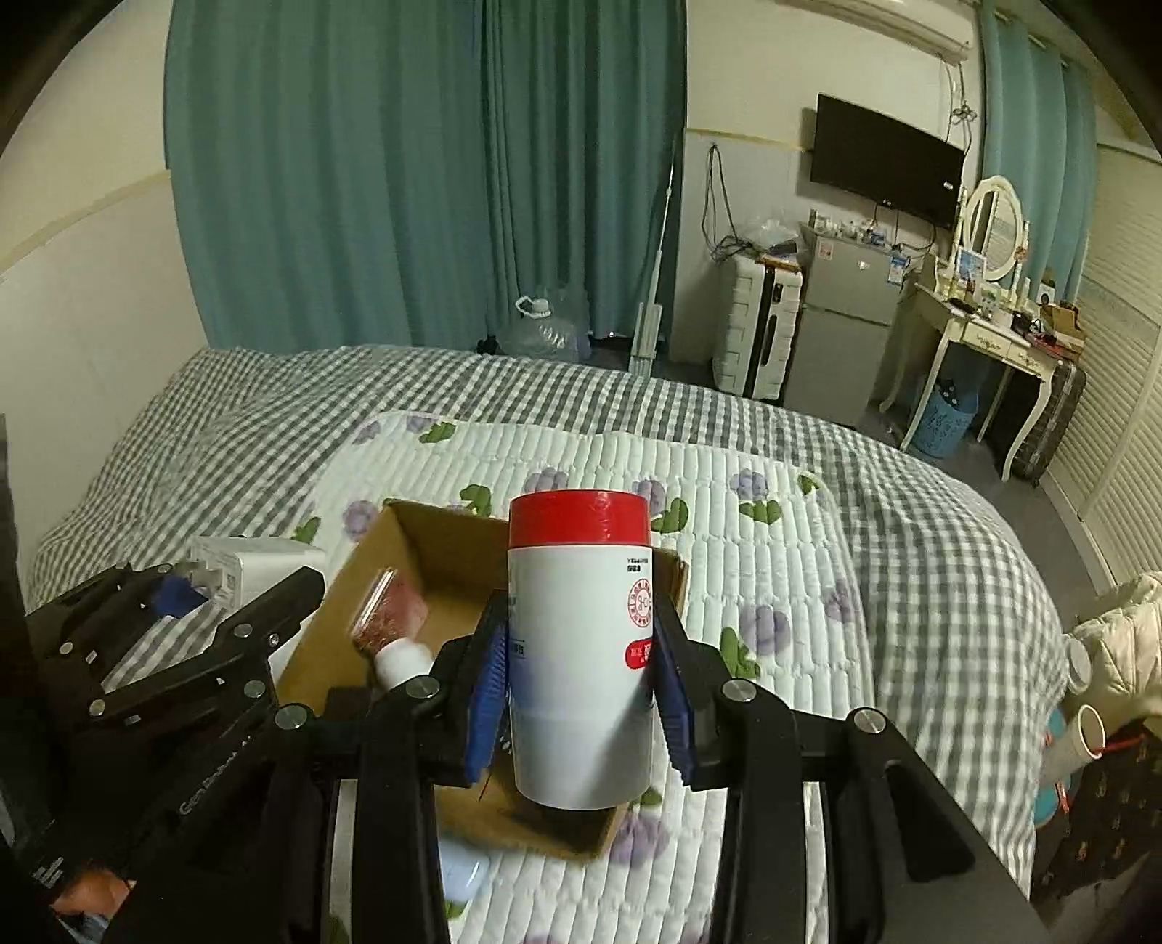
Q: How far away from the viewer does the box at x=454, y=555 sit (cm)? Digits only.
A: 33.9
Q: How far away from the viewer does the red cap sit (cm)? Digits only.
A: 9.5
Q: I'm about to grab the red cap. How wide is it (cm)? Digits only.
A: 1.2
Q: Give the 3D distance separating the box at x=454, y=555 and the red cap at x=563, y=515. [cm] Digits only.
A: 26.6
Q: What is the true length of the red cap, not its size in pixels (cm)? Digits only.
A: 3.1
